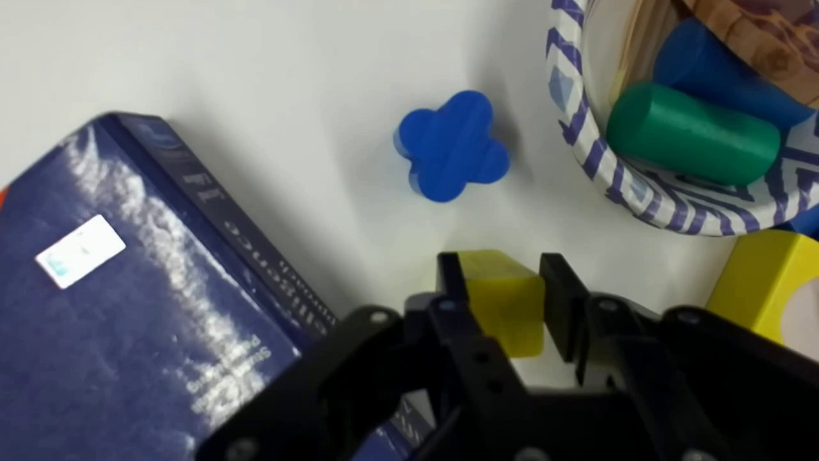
the blue flower-shaped block width (real): 3.4 centimetres
distance from camera to the yellow cube: 16.2 centimetres
the blue flower-shaped block @ column 452, row 147 ↔ the patterned bowl @ column 595, row 157 distance: 5.8 centimetres
